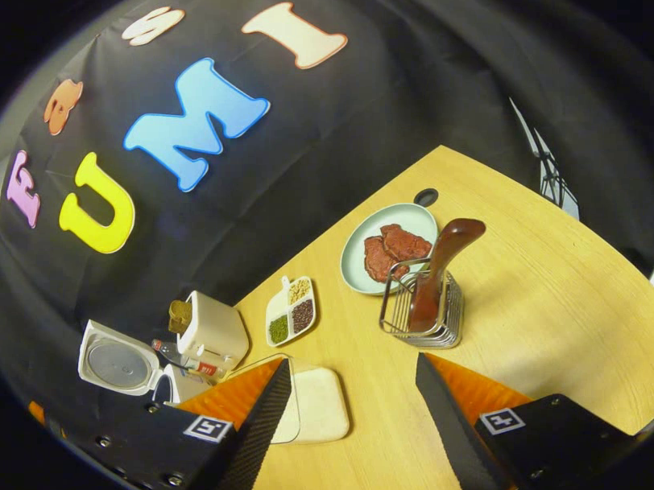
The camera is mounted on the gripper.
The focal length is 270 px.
In this picture, how far from the camera is point (154, 191)? Round it. Use a full sentence.
Looking through the camera, point (154, 191) is about 61 cm away.
Let me know the depth of point (558, 178). Round it. Use a full sentence.
The distance from the camera to point (558, 178) is 59 cm.
What's the spatial distance between point (348, 142) and point (495, 252)? Round it. Use a full sentence.
The real-world distance between point (348, 142) and point (495, 252) is approximately 50 cm.
How much farther from the viewer is point (348, 142) than point (543, 393)? Round it. Use a full sentence.
Compared with point (543, 393), point (348, 142) is farther from the lens by 49 cm.
For my depth test, please say which of point (495, 252) and point (286, 96) is the farther object. Use a full sentence.
Of point (495, 252) and point (286, 96), the one sitting further away is point (286, 96).
Now find how far point (543, 393) is from point (154, 191). Round it. Tell me briefly.
Straight-line distance, point (154, 191) to point (543, 393): 93 cm.
Point (204, 378) is less than 32 cm from camera, true? Write 1 for yes and 0 for no.
0
